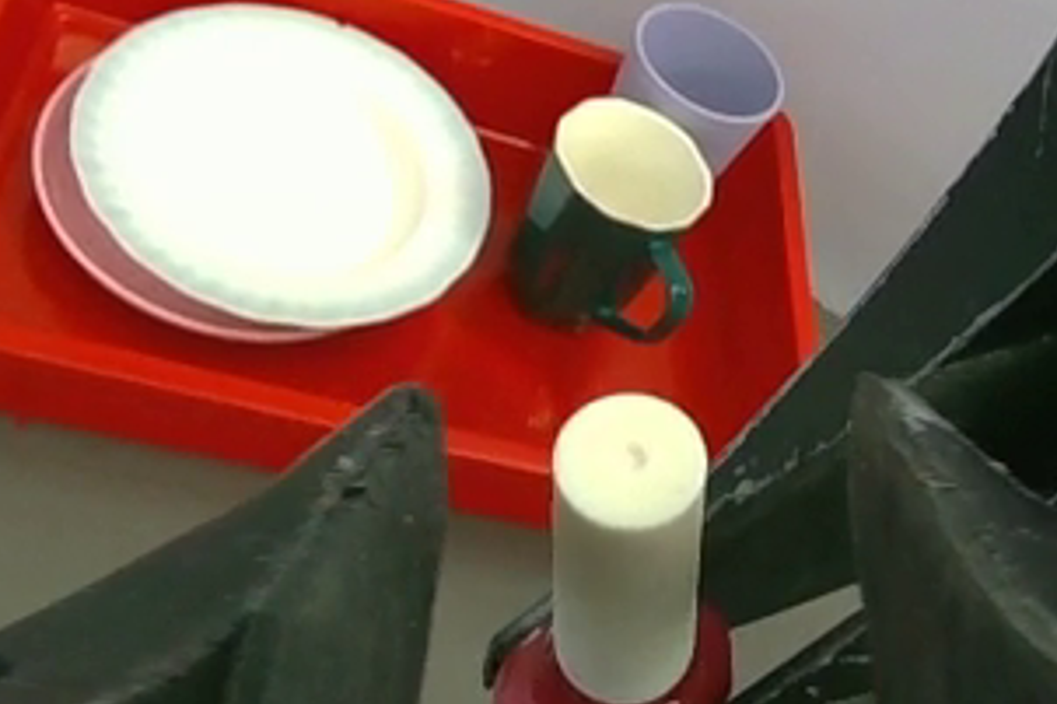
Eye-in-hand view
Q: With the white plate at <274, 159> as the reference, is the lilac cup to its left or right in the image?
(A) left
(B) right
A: (B) right
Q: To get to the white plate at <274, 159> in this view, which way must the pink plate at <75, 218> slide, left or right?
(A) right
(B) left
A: (A) right
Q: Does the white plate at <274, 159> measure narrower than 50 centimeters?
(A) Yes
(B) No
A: (A) Yes
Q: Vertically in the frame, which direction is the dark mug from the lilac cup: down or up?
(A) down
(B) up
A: (A) down
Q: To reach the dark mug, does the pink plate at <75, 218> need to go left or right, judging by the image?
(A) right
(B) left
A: (A) right
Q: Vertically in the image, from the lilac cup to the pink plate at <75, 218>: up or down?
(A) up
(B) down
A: (B) down
